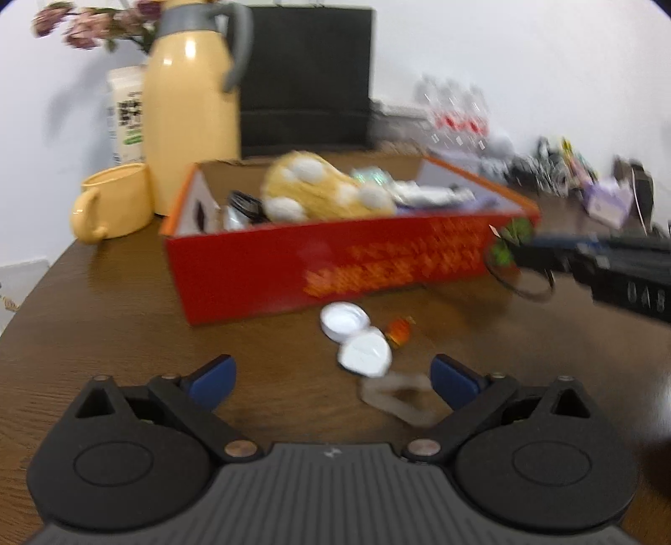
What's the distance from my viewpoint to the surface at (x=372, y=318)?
Around 22.4 centimetres.
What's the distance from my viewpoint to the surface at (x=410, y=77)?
Around 56.8 centimetres.
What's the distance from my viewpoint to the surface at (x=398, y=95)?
Around 58.9 centimetres.
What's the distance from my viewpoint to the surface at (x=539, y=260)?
Around 16.1 centimetres.
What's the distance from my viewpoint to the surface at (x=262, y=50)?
Around 40.5 centimetres.
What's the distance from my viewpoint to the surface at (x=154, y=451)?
Around 5.2 centimetres.
